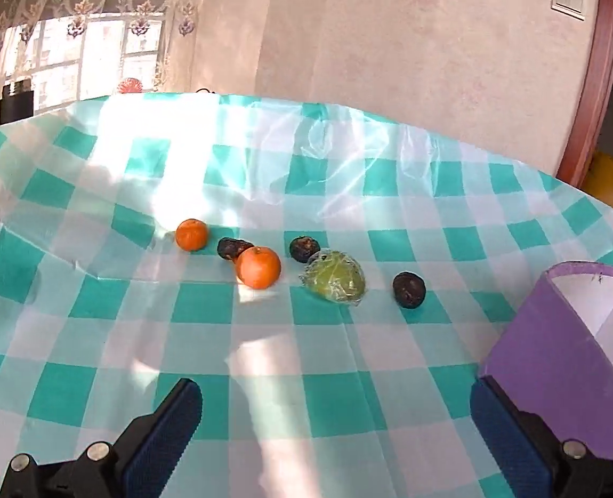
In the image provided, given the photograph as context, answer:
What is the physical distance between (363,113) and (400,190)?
0.412 ft

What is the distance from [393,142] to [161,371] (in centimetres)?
41.7

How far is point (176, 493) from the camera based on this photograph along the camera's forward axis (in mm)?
146

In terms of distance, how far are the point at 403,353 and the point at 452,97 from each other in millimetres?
724

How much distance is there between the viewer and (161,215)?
1.271 ft

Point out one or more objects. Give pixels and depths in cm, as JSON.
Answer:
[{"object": "table", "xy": [72, 312], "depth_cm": 25.6}]

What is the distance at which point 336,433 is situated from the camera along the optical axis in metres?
0.199

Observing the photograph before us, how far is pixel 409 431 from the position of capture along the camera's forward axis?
0.203 meters

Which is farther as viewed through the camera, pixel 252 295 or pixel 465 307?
pixel 465 307

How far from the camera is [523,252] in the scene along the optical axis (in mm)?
403

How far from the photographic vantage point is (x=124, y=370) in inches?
8.55

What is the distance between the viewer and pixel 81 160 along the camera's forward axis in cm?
33.5

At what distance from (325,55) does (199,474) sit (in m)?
1.075

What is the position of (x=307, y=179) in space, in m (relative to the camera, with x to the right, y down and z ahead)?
(0.000, -0.096, 0.449)

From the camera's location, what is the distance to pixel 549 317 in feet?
0.585

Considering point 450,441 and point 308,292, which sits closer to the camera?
point 450,441

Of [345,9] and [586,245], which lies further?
[345,9]

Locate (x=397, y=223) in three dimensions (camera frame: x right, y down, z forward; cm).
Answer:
(12.7, -3.8, 45.0)
